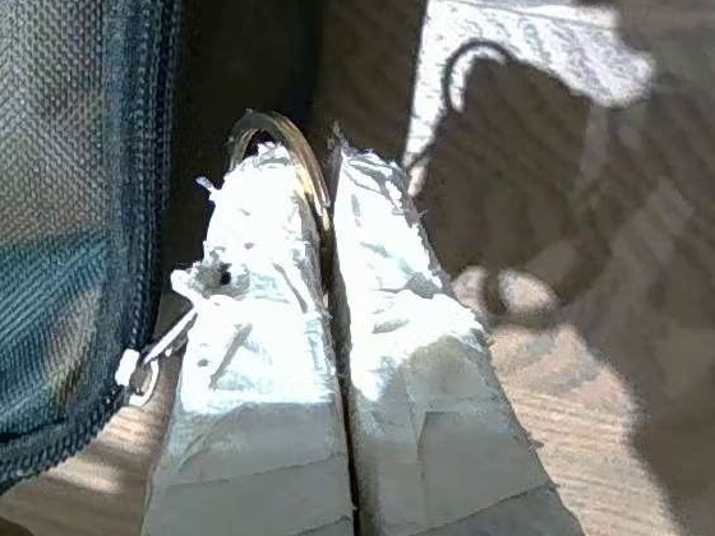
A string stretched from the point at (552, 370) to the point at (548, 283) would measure 3.5 cm.
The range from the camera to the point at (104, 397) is 14.2 cm.
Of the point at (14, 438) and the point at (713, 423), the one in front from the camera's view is the point at (14, 438).
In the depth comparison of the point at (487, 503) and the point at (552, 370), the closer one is the point at (487, 503).
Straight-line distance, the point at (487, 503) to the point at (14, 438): 10.7 cm.
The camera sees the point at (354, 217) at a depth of 10.1 cm.
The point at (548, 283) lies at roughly 30.5 cm from the camera.
